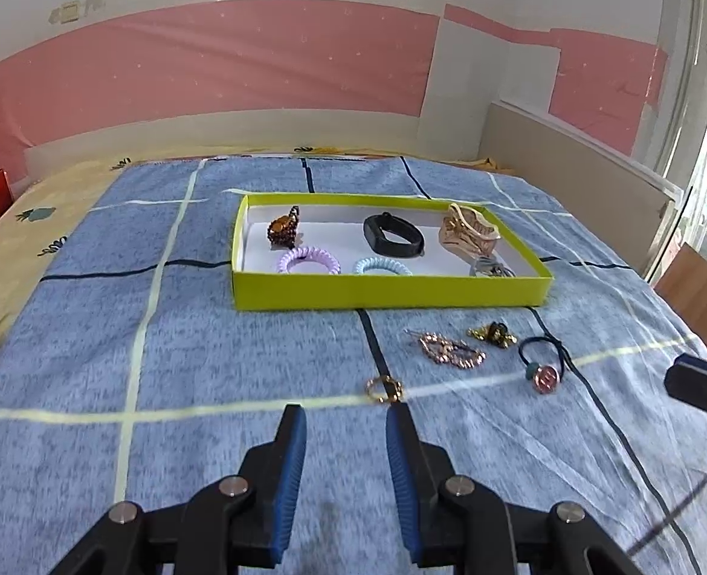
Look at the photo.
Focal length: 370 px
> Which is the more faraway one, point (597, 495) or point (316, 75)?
Looks like point (316, 75).
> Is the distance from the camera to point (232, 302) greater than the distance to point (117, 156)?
no
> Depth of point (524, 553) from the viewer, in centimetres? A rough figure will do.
Approximately 6 centimeters.
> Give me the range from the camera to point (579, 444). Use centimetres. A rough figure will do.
Close to 20 centimeters.
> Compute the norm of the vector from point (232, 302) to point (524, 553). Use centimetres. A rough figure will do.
It comes to 25 centimeters.
